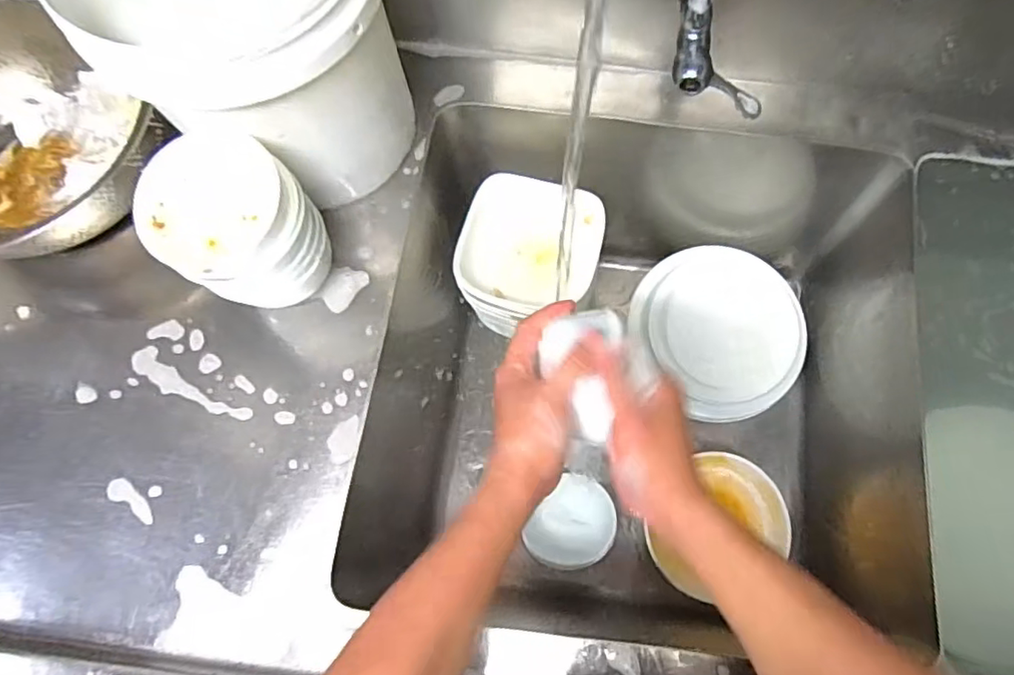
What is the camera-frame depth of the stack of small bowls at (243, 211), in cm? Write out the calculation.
Edges: (132, 221), (324, 221)
True span across the view: about 15.5 cm
Apparent span = 324 - 132 = 192 px
Focal length: about 590 px
Distance = focal length * true span / apparent span = 590 * 15.5 / 192 = 47.6 cm
